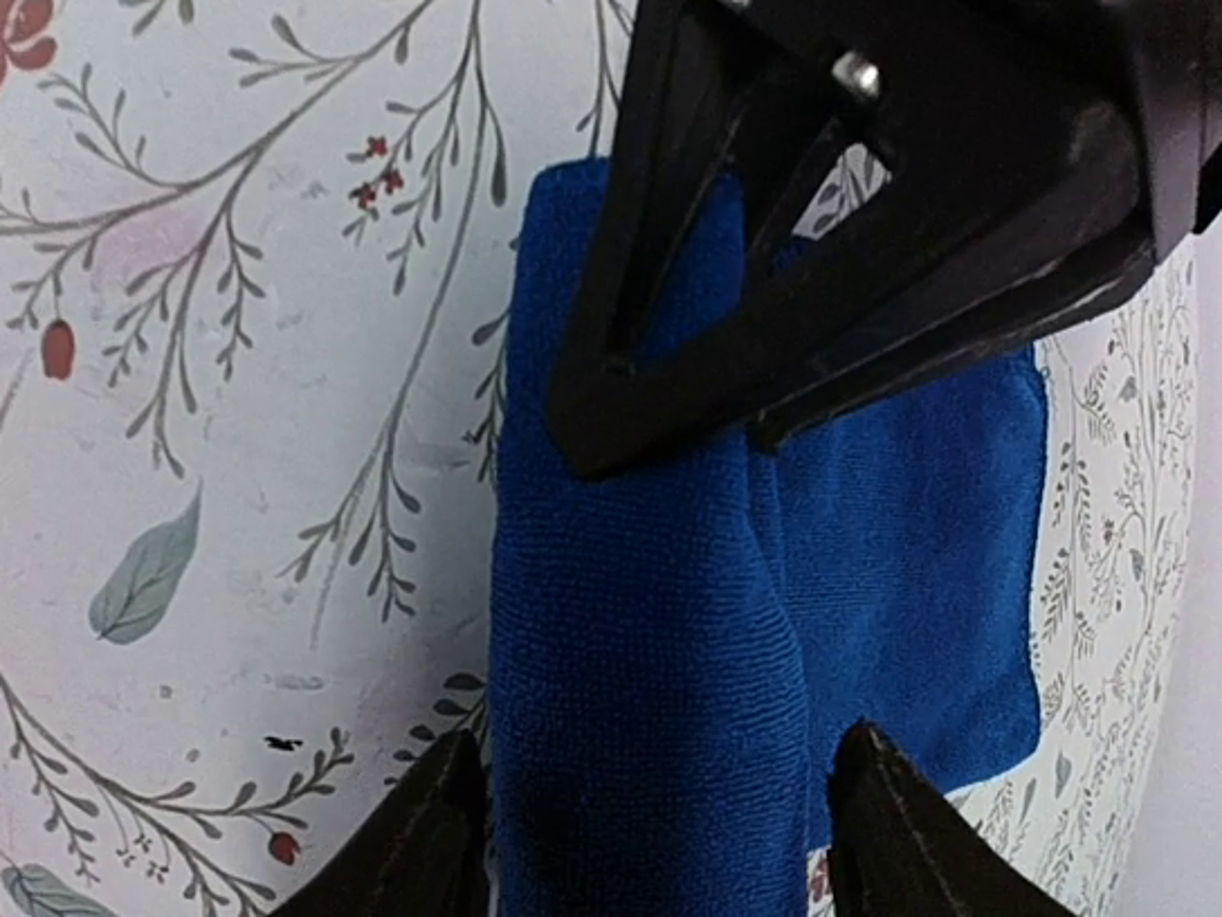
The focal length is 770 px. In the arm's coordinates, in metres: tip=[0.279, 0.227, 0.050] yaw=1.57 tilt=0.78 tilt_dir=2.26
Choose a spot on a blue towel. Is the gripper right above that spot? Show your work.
Blue towel: pixel (623, 580)
Going straight down, the gripper lands at: (657, 764)
Gap right in the image ≈ -0.002 m
Gap up in the image ≈ 0.026 m
Image right, in the arm's axes = (cos(yaw), sin(yaw)) = (cos(1.57), sin(1.57)) = (0.001, 1.000)
Image up, in the arm's axes = (-sin(yaw), cos(yaw)) = (-1.000, 0.001)
Move = gap right × image right + gap up × image up = -0.002 × (0.001, 1.000) + 0.026 × (-1.000, 0.001) = (-0.026, -0.002) m
Target = tip + move = (0.279, 0.227) + (-0.026, -0.002) = (0.253, 0.225) m
Distance to move = √((-0.026)² + (-0.002)²) = 0.026 m
Lined up (within 0.02 m)? 0.026 ≥ 0.02, so no
